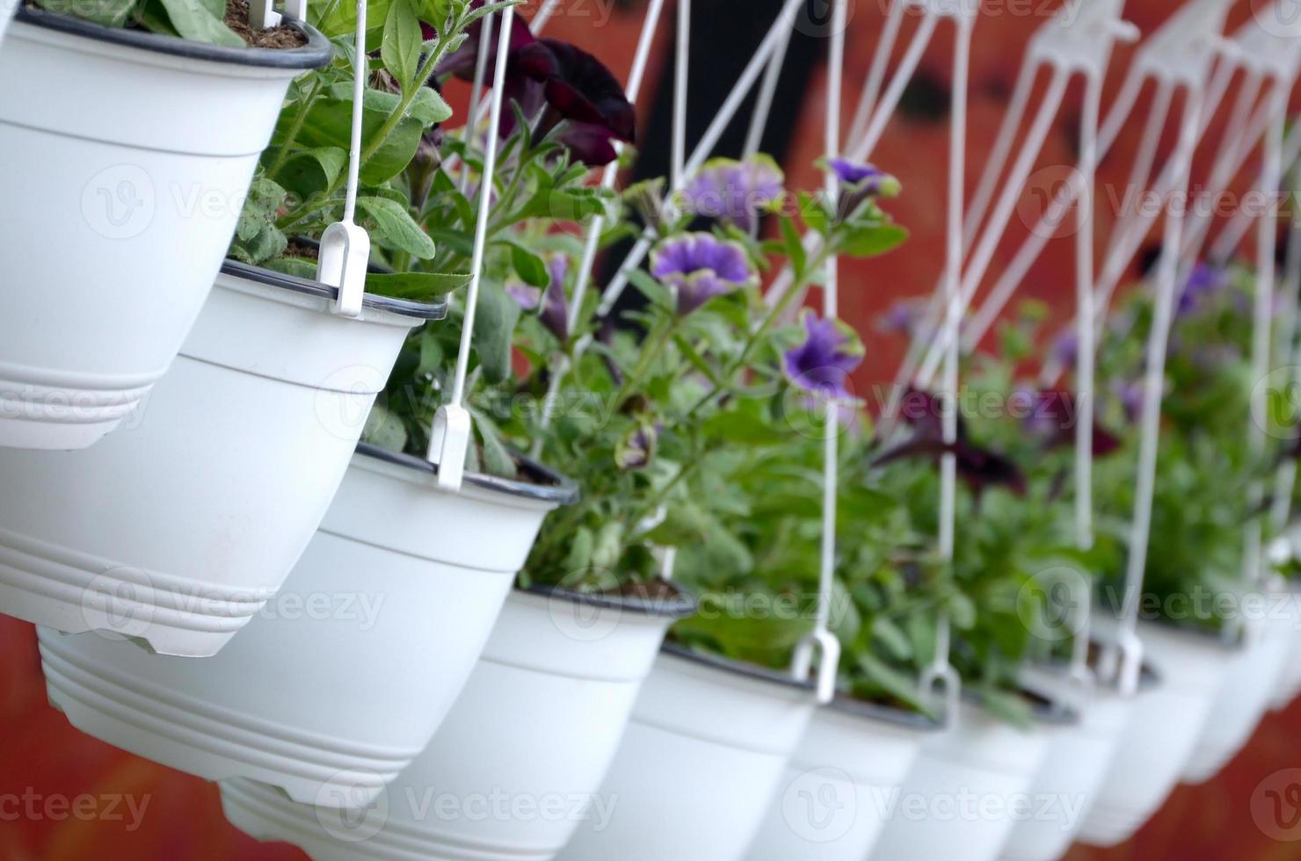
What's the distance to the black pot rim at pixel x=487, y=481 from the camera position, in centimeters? Roughly 92.8 centimeters
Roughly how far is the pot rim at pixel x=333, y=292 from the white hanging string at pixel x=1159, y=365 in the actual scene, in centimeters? Roughly 101.2 centimeters
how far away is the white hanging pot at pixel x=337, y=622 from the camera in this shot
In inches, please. Roughly 36.6 inches
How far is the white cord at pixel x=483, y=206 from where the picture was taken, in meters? Roughly 0.964 meters
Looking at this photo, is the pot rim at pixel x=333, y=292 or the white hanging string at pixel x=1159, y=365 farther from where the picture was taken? The white hanging string
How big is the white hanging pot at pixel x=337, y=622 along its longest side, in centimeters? Roughly 21.5 centimeters
